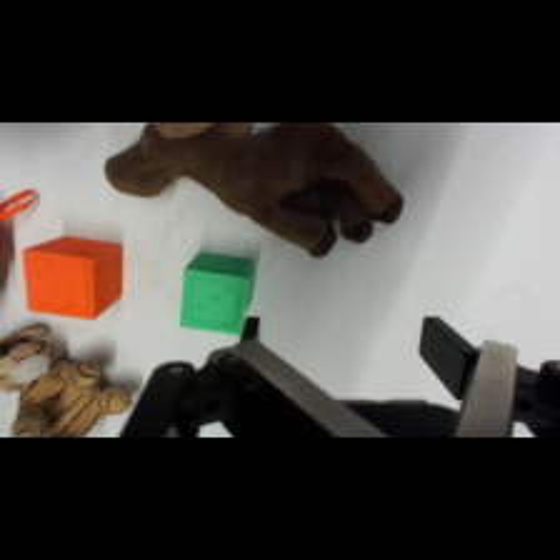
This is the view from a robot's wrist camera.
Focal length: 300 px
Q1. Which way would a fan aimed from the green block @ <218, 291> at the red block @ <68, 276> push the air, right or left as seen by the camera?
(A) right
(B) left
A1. B

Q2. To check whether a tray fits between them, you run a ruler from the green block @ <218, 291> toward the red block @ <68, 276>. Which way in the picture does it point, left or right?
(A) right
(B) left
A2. B

